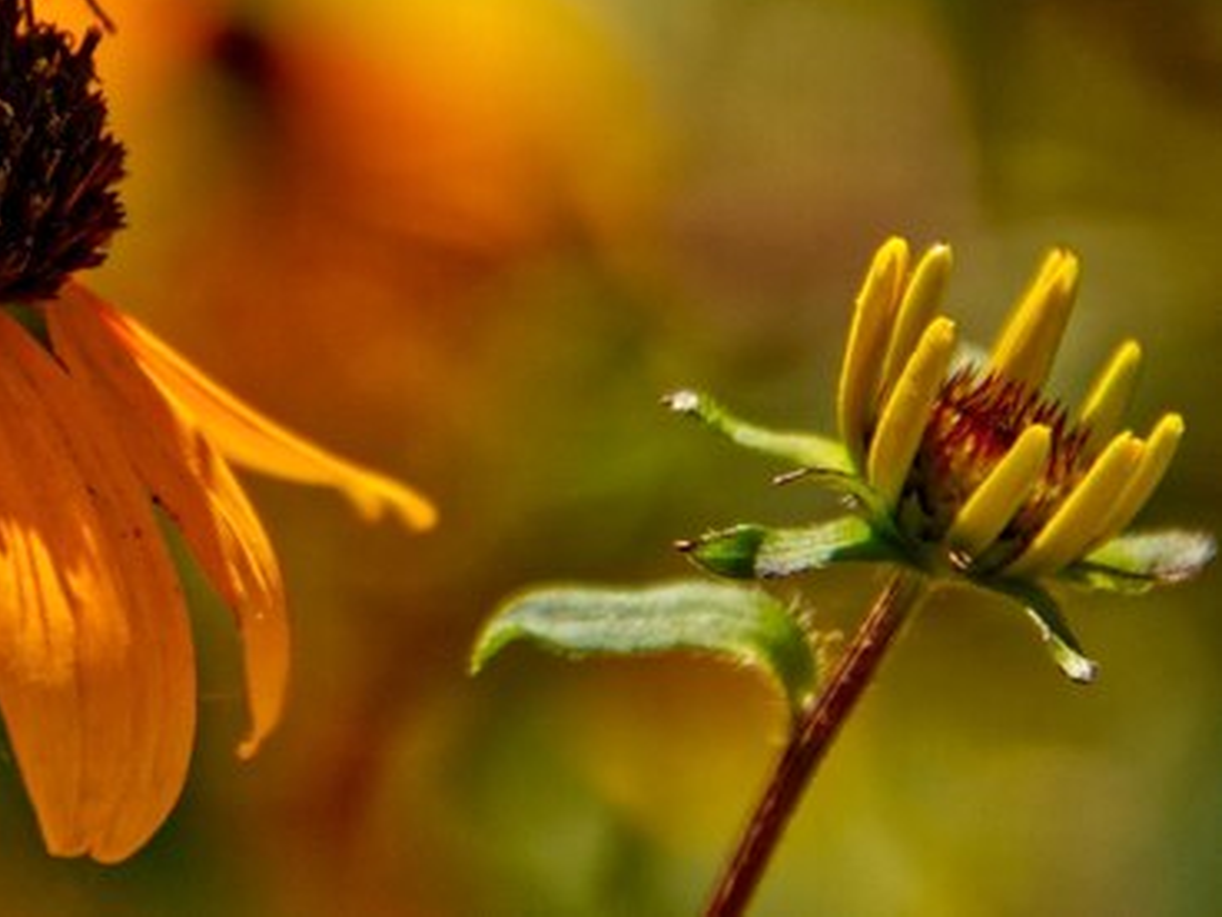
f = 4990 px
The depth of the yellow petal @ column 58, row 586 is 16.1 cm.
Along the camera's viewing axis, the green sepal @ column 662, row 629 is 16.2 cm out.
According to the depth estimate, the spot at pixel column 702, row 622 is 16.3 cm from the camera.
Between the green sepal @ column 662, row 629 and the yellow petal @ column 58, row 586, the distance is 2.0 cm.
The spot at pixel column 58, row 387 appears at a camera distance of 17.3 cm.
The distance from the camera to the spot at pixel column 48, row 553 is 16.2 cm.
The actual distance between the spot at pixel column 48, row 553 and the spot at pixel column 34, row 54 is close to 2.7 cm.
